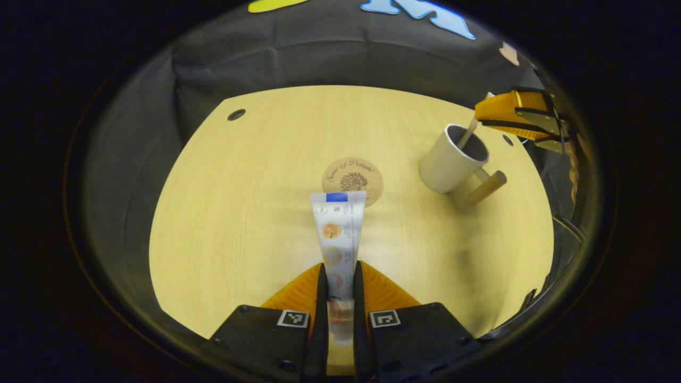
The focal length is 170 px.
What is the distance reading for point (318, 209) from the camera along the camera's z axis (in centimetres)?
11.1

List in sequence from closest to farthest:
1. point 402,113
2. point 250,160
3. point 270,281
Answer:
point 270,281 < point 250,160 < point 402,113

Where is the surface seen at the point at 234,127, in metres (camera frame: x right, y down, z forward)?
(-0.331, -0.234, 0.416)

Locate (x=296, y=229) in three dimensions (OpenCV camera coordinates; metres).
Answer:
(-0.078, 0.072, 0.284)

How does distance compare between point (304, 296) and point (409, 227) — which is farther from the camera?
point (409, 227)

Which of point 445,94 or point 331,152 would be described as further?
point 445,94

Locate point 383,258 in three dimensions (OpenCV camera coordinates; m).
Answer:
(0.073, 0.127, 0.263)

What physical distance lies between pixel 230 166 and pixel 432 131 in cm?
55.5

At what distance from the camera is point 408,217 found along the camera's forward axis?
298mm

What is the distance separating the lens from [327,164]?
0.349 metres

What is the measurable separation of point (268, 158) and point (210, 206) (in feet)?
0.609

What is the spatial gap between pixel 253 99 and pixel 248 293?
26.73 inches

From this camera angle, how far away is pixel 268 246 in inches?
10.52

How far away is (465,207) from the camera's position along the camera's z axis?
0.304m

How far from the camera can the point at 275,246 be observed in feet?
0.879

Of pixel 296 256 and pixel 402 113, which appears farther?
pixel 402 113

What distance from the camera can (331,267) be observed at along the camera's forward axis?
11.2 centimetres

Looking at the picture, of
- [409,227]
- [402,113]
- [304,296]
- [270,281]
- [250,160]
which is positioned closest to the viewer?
[304,296]

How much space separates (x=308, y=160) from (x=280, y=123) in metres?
0.183

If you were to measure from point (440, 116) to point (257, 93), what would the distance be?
69.2cm

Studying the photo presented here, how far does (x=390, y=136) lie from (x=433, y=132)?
0.483 ft

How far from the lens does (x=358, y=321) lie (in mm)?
62

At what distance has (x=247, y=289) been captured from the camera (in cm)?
22.4
